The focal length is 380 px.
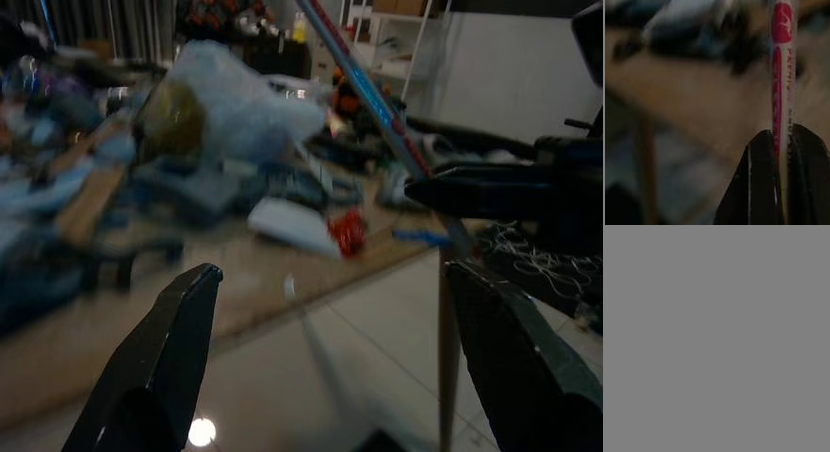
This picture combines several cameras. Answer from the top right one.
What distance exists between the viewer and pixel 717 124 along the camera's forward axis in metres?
0.257

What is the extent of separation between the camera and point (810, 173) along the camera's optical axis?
0.257 feet

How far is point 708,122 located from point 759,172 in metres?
0.180

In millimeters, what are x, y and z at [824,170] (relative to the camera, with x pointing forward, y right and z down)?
(80, 23, 12)

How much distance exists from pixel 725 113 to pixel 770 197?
0.190 metres

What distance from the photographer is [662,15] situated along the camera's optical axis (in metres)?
0.337

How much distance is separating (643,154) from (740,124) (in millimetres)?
534

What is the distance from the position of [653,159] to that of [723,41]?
522mm

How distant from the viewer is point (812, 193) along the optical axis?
74mm

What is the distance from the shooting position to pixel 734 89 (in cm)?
27.9

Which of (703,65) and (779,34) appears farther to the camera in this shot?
(703,65)

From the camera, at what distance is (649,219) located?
857 mm

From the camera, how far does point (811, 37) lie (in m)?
0.297

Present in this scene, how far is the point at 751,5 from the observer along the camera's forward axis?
321mm

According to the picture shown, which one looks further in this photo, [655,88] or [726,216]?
[655,88]

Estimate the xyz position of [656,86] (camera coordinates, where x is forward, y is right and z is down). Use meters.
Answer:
(0.307, -0.049, -0.021)

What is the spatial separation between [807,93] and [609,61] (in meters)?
0.190

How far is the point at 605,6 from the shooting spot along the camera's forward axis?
16.12 inches

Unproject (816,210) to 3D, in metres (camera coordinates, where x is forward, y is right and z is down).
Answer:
(0.071, 0.019, 0.018)

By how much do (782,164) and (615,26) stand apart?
0.342 metres

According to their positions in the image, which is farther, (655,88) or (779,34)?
(655,88)
